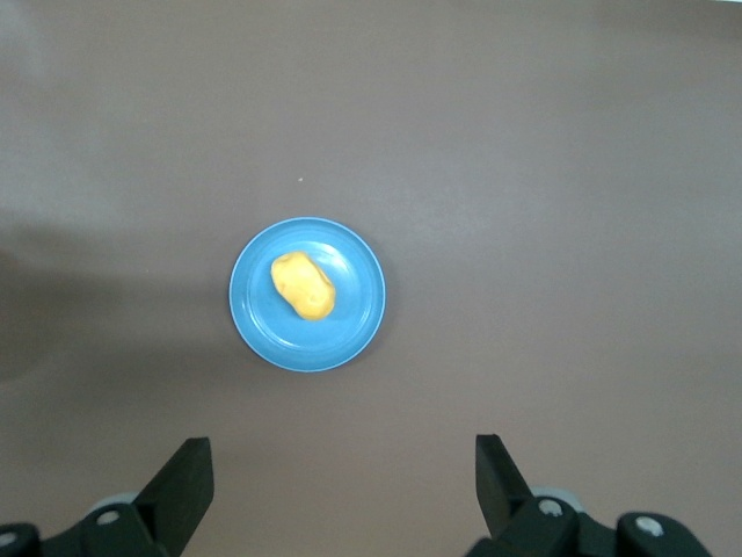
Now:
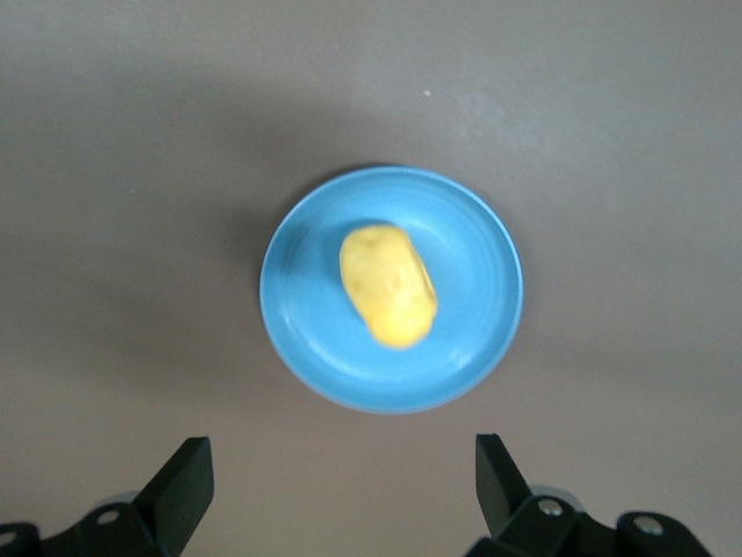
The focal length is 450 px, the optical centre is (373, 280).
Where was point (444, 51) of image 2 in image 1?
[307, 158]
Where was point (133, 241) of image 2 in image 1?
[149, 298]
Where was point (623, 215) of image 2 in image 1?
[429, 221]
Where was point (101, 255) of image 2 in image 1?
[129, 311]
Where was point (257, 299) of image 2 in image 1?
[230, 319]
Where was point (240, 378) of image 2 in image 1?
[226, 377]
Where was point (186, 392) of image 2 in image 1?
[191, 396]
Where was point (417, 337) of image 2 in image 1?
[324, 310]
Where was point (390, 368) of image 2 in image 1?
[319, 344]
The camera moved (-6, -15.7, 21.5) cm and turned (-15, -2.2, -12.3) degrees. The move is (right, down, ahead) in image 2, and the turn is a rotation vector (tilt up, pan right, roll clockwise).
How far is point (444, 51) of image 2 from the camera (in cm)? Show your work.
Same point in image 1: (307, 158)
Lens distortion: small
Without the rotation = (307, 158) rotated by (15, 2.2, 12.3) degrees = (362, 9)
Disparity in x = 362 - 444 = -82 px
Pixels from centre = 362 - 373 = -11 px
Depth = (focal length × move right - pixels from centre × move ahead) / disparity = (450 × (-6) - (-11) × 21.5) / (-82) = (-2700 - (-236.5)) / (-82) = -2463.5 / (-82) = 30.0 cm
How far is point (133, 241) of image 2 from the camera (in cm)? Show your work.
Same point in image 1: (149, 298)
Lens distortion: small
Without the rotation = (149, 298) rotated by (15, 2.2, 12.3) degrees = (176, 132)
Disparity in y = 132 - 241 = -109 px
Pixels from centre = 132 - 280 = -148 px
Depth = (focal length × move down - pixels from centre × move ahead) / disparity = (450 × (-15.7) - (-148) × 21.5) / (-109) = (-7065 - (-3182)) / (-109) = -3883 / (-109) = 35.6 cm
